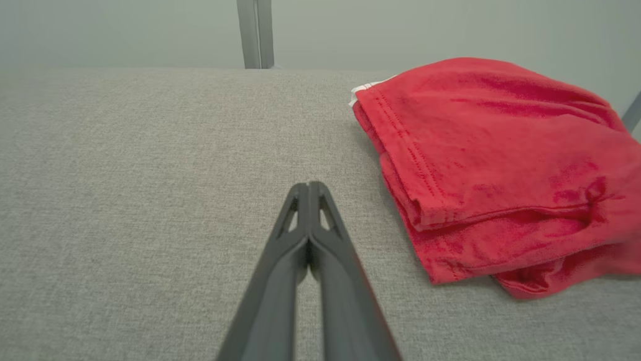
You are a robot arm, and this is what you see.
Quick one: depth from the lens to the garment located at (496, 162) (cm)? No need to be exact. about 18 centimetres
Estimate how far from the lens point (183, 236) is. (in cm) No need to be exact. about 19 centimetres
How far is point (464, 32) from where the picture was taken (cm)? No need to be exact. about 70 centimetres
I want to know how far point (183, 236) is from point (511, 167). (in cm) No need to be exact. about 20 centimetres
